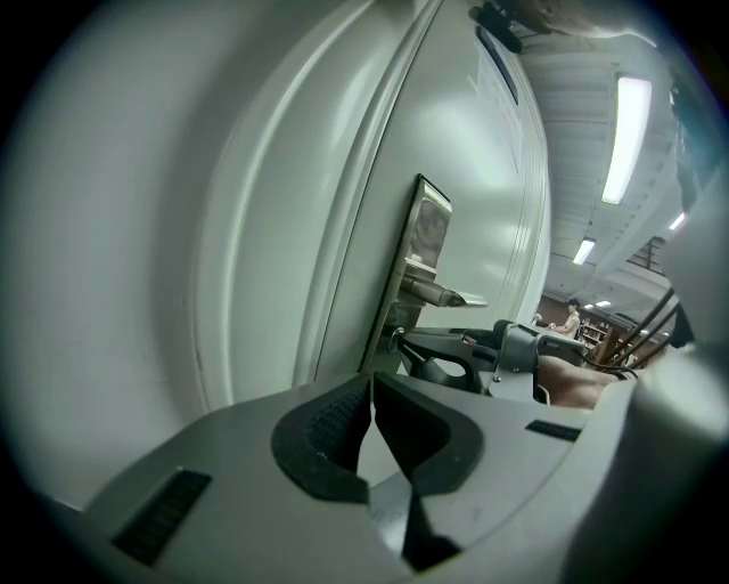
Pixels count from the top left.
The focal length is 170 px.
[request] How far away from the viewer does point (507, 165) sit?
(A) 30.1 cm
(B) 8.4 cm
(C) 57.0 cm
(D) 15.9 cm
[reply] A
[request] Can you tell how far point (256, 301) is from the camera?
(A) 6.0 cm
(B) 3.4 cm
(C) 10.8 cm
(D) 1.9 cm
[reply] C
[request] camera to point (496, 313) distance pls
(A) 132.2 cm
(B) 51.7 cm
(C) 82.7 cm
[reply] B
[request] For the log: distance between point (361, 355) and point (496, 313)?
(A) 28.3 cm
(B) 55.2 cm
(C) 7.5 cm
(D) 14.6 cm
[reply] B
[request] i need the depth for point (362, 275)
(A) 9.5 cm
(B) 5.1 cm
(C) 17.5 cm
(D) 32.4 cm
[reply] C
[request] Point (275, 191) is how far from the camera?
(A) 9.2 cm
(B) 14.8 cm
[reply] A
